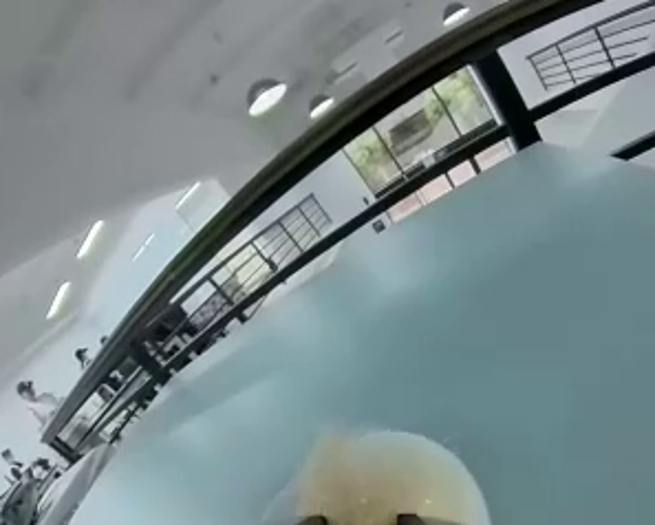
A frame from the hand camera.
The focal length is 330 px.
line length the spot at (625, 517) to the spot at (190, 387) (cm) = 79
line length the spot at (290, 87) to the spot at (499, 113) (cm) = 583
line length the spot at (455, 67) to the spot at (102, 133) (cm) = 390
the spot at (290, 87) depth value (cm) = 575
